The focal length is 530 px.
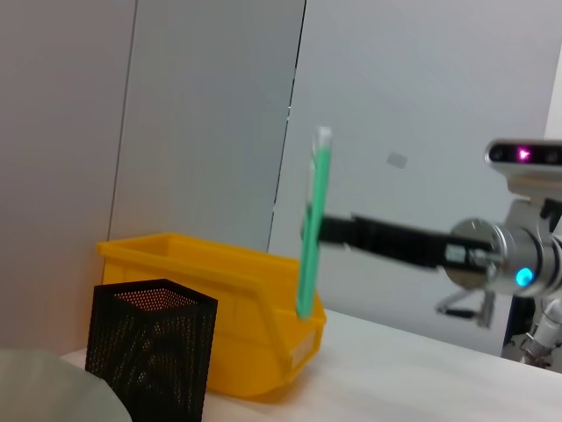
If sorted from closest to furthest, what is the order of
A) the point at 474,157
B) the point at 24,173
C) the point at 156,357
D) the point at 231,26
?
the point at 156,357
the point at 24,173
the point at 231,26
the point at 474,157

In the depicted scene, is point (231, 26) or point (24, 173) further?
point (231, 26)

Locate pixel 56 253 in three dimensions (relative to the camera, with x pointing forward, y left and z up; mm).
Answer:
(521, 211, -39)

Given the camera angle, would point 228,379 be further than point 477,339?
No

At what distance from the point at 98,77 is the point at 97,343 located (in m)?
0.261

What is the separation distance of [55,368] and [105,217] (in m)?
0.203

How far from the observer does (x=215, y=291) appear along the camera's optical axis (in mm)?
504

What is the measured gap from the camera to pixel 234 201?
2.686 ft

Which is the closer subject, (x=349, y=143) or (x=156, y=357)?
(x=156, y=357)

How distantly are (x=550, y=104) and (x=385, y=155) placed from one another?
245mm

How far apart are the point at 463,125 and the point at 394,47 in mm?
165

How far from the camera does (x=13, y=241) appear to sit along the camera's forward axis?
0.476m

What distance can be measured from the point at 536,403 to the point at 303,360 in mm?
287

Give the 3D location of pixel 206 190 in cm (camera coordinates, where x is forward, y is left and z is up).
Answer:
(74.1, 9.5, 3.2)

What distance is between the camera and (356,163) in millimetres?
888

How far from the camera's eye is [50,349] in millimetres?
538

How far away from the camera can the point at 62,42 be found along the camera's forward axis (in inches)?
19.07

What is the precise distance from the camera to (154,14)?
58.4cm

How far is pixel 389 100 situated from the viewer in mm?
864

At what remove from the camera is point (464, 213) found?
82.9cm

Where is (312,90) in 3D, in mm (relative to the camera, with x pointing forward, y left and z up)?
(911, -63, 208)

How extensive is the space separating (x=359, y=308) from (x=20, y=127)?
1.995ft

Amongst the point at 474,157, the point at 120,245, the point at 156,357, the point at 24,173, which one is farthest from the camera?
the point at 474,157
